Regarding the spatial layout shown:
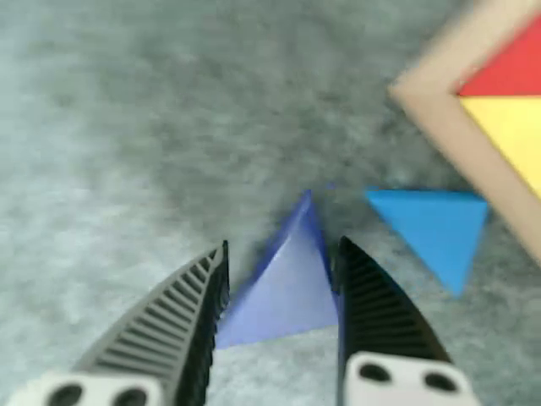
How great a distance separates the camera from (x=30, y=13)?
93 millimetres

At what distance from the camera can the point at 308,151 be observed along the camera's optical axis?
4.18 inches

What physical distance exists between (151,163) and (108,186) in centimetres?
1.5

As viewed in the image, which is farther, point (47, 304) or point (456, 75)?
point (47, 304)

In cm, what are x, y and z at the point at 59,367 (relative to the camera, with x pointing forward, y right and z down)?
(13.6, -7.1, 6.0)

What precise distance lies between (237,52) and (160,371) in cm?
7.4

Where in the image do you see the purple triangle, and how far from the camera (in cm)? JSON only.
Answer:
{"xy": [283, 297], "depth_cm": 12.2}

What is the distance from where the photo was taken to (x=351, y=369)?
7.2 cm

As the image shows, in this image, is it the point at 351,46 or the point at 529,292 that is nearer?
the point at 351,46

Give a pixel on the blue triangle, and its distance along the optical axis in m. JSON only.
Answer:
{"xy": [435, 224], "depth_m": 0.113}

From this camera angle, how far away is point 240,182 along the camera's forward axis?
0.11 metres

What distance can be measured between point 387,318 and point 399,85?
0.06 m

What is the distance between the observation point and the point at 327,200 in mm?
112

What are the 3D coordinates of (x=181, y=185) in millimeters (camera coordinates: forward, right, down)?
(110, -23, -4)

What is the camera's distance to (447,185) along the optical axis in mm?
112

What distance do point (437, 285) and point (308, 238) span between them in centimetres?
4.8

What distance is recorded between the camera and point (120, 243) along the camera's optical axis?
0.386ft

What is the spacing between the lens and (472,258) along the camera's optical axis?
0.12 metres
